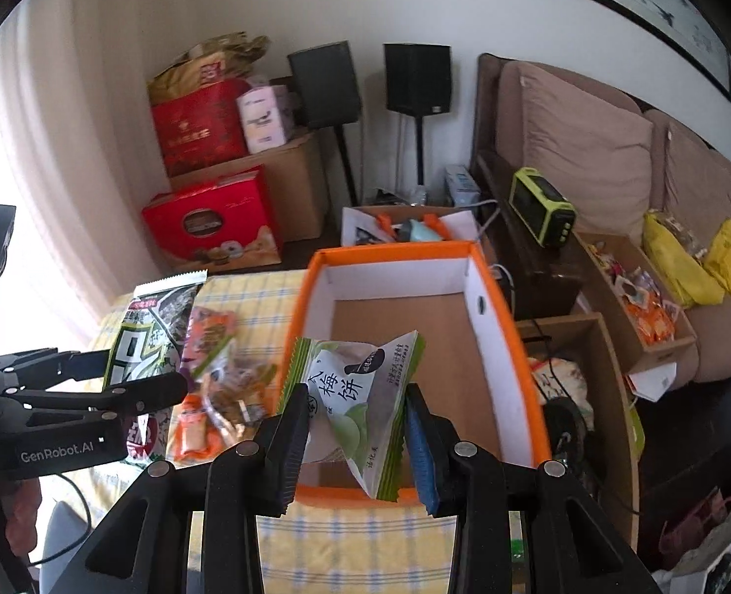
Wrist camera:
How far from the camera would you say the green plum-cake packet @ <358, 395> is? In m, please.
Maybe 0.107 meters.

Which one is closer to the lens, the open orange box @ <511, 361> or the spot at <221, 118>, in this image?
The nearer one is the open orange box @ <511, 361>.

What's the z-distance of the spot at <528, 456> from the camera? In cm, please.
The spot at <528, 456> sits about 17.3 centimeters away.

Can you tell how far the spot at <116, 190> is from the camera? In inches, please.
About 17.2 inches from the camera.

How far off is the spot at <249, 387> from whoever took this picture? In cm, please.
Depth: 28.2 centimeters.

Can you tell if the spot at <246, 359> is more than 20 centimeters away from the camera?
Yes

